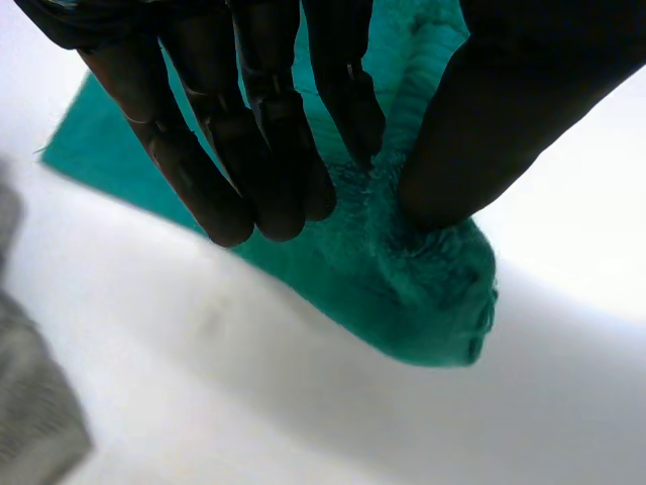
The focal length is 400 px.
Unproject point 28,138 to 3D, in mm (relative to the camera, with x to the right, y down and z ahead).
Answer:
(-265, -96, 353)

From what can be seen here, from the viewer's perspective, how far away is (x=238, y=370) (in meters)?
0.218

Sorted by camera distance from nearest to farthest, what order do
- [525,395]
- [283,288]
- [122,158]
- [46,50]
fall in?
[525,395] → [283,288] → [122,158] → [46,50]

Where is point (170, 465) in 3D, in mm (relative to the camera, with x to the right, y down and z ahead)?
(-86, 123, 221)

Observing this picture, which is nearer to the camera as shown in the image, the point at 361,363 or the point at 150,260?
the point at 361,363

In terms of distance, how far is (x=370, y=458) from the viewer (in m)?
0.182

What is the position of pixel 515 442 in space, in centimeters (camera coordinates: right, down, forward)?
(8.0, 8.2, 16.4)

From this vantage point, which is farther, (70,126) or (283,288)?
(70,126)

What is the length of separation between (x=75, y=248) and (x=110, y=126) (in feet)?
0.327

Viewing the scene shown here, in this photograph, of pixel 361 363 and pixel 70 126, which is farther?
pixel 70 126

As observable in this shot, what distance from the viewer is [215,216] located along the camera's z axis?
117mm

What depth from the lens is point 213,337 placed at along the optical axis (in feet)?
0.749

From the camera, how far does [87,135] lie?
1.052ft

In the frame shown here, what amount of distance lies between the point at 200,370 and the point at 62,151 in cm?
23.4

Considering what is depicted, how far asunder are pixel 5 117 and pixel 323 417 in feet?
1.351

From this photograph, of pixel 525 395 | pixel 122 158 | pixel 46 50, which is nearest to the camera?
pixel 525 395

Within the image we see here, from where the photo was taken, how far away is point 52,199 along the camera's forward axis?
0.317m

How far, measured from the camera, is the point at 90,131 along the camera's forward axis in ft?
1.051

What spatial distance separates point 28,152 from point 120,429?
262 millimetres

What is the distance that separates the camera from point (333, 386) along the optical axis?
0.196m

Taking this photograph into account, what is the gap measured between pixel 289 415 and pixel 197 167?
0.460 ft

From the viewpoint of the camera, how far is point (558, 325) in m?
0.168

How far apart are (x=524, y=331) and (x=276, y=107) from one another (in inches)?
5.45
